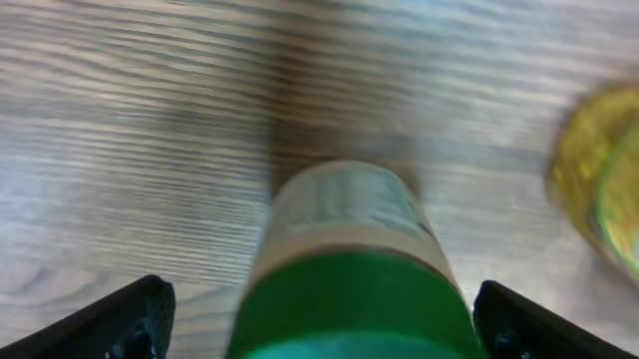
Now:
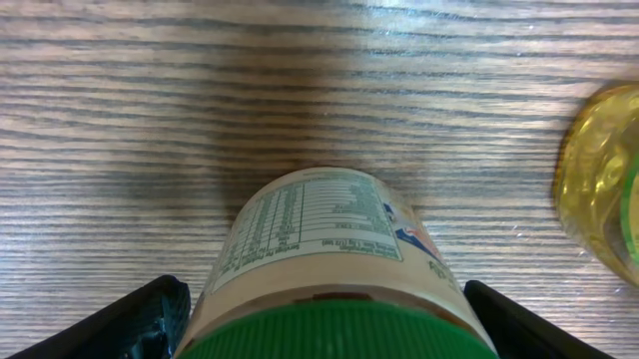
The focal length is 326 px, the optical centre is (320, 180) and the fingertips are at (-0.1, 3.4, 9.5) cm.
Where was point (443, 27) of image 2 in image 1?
[472, 17]
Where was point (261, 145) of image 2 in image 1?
[314, 103]
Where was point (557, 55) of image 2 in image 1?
[565, 53]
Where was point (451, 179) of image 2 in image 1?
[462, 155]
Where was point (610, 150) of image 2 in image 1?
[599, 142]
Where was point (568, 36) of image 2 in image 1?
[577, 37]
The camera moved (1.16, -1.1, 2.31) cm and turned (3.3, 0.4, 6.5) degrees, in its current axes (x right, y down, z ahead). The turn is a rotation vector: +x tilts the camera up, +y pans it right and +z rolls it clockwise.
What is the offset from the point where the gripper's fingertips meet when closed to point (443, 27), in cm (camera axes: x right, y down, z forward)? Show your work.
Same point in image 1: (472, 17)
Lens distortion: small
Corrected for the turn = (472, 17) rotated by (-3.3, -0.4, -6.5) degrees = (447, 25)
Parallax in x = 447 - 443 = 4 px, too small to triangulate
Depth ≈ 9.1 cm
Right of the camera = (x - centre x) × depth / focal length = (443 - 320) × 9.1 / 326 = 3.4 cm
Down from the camera = (y - centre y) × depth / focal length = (27 - 180) × 9.1 / 326 = -4.3 cm
From the fingertips = (right, down, depth) - fingertips = (3.4, -4.3, 9.1) - (-0.1, 3.4, 9.5) = (3.5, -7.7, -0.4) cm
If I closed now, would that point be between the fingertips? no
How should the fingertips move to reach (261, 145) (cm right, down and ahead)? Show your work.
Same point in image 1: (314, 103)
Lens distortion: small
Corrected for the turn = (314, 103) rotated by (-3.3, -0.4, -6.5) degrees = (304, 124)
Parallax in x = 304 - 261 = 43 px
Pixels from centre = 304 - 320 = -16 px
Depth = (focal length × move right - pixels from centre × move ahead) / parallax = (326 × 1.16 - (-16) × 2.31) / 43 = (378.16 - (-36.96)) / 43 = 415.12 / 43 = 9.7 cm
Right of the camera = (x - centre x) × depth / focal length = (261 - 320) × 9.7 / 326 = -1.8 cm
Down from the camera = (y - centre y) × depth / focal length = (145 - 180) × 9.7 / 326 = -1.0 cm
From the fingertips = (right, down, depth) - fingertips = (-1.8, -1.0, 9.7) - (-0.1, 3.4, 9.5) = (-1.7, -4.4, 0.2) cm
If I closed now, would that point be between the fingertips? no
